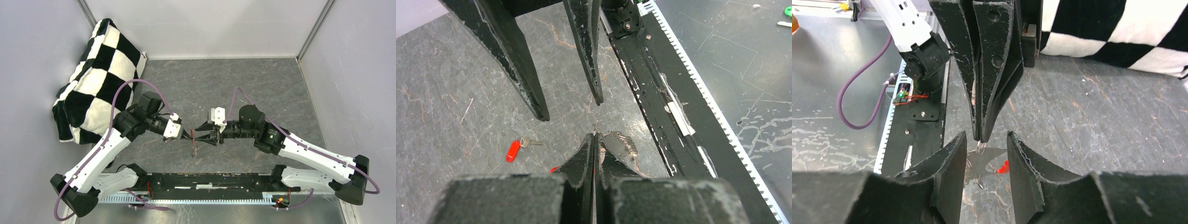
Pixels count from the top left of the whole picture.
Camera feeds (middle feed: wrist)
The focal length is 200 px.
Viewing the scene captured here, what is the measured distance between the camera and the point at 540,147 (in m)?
0.424

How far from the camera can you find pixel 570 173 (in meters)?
0.080

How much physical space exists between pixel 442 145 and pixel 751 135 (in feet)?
2.146

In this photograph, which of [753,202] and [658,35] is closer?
[753,202]

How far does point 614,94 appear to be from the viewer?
0.424m

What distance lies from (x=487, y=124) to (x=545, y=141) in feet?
0.516

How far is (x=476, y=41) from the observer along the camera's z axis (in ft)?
1.858

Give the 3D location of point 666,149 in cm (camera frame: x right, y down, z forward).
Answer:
(12.6, 6.7, 36.8)

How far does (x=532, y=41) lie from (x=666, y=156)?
0.422 meters

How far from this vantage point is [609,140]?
39.0 centimetres

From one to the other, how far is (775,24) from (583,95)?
0.402 m

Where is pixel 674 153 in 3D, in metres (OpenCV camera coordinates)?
(0.139, 0.074, 0.363)

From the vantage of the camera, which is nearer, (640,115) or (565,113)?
(640,115)

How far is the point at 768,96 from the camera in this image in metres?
0.354

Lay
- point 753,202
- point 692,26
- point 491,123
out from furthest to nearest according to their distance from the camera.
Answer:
point 491,123
point 692,26
point 753,202

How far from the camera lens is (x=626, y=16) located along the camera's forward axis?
0.460 m

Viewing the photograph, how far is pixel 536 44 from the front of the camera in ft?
1.684

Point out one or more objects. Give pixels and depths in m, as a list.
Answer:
- red key (514, 150): 0.432 m
- black toothed rail (657, 93): 0.404 m
